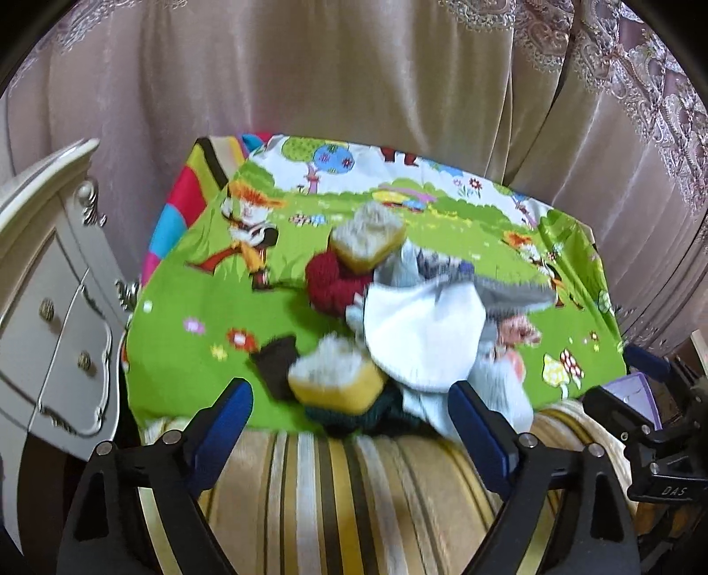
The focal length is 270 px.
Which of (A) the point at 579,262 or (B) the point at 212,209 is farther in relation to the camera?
(A) the point at 579,262

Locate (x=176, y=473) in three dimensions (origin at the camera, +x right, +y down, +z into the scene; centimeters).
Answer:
(-4.6, 4.5, 5.2)

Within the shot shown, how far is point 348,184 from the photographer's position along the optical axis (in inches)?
22.39

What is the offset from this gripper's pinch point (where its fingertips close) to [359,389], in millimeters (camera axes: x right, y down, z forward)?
(7, 19, 39)

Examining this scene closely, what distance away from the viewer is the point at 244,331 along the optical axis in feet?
0.887

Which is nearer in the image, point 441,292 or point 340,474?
point 340,474

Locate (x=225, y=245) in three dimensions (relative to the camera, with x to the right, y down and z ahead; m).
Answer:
(-0.171, -0.084, 0.345)

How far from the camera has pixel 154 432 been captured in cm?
18.4

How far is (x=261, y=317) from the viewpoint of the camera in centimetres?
28.8

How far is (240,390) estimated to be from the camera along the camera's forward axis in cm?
9.8

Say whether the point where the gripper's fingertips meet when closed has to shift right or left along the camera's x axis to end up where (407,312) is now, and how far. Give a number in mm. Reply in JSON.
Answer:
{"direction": "right", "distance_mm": 43}

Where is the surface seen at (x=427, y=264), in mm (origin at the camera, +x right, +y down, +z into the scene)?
(67, -36, 225)

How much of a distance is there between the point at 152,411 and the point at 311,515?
188 millimetres

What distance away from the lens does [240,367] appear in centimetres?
23.8

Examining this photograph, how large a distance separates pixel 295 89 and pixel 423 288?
54.6 centimetres

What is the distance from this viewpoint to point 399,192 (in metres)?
0.590

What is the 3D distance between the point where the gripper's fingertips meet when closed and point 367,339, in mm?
55

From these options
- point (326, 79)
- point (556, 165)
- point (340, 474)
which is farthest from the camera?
point (556, 165)

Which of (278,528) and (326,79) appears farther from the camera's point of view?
(326,79)

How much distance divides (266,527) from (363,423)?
0.313ft

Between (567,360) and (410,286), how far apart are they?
319 millimetres

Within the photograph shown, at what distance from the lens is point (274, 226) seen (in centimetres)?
41.2

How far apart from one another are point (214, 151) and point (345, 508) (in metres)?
0.478

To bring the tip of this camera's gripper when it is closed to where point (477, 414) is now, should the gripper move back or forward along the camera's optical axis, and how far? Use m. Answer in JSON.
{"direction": "back", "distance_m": 0.049}

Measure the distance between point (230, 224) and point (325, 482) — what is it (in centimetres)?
36.6

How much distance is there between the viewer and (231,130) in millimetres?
488

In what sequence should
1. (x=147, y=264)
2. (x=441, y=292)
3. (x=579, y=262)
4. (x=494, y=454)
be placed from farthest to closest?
(x=579, y=262)
(x=147, y=264)
(x=441, y=292)
(x=494, y=454)
